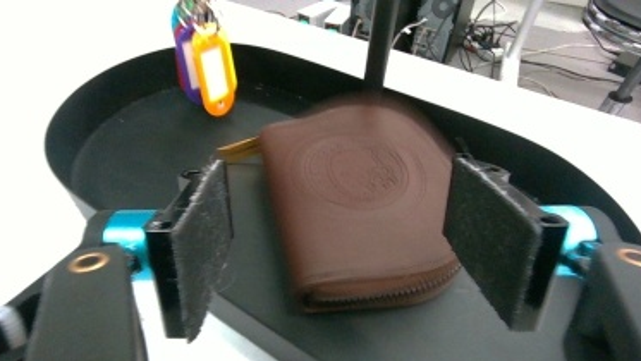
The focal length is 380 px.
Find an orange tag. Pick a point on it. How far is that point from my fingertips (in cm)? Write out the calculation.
Where the fingertips would meet: pixel (338, 227), depth ≈ 11.2 cm
Orange tag: pixel (212, 55), depth ≈ 20.4 cm
Forward = object depth − fingertip depth = 20.4 − 11.2 = 9.2 cm
Right of the fingertips ≈ -6.2 cm
Down from the fingertips ≈ -8.9 cm
Distance = √(forward² + right² + down²) = √(9.2² + (-6.2)² + (-8.9)²) = 14.2 cm
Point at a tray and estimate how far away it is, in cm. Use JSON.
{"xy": [432, 356], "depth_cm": 14.5}
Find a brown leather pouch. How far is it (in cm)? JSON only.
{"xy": [358, 159], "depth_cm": 17.8}
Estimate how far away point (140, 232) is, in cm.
8.2
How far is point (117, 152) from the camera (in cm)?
22.3
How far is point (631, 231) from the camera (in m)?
0.15
